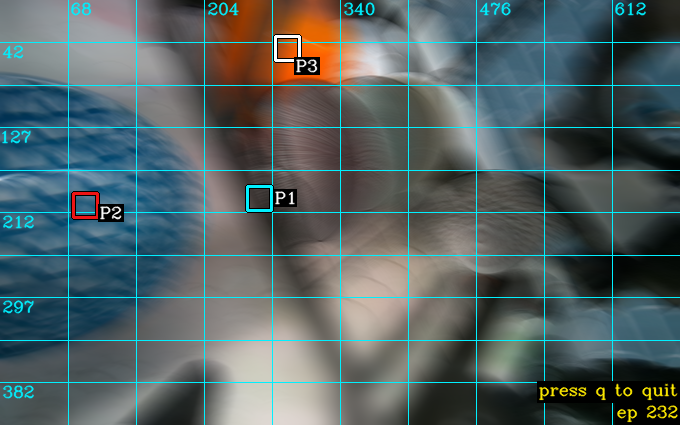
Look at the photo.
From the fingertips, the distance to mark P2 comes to 172 millimetres.
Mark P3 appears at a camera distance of 170 millimetres.
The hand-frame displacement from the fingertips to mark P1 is 49 millimetres to the left, 32 millimetres up and 100 millimetres forward.
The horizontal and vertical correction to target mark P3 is 29 millimetres to the left and 121 millimetres up.
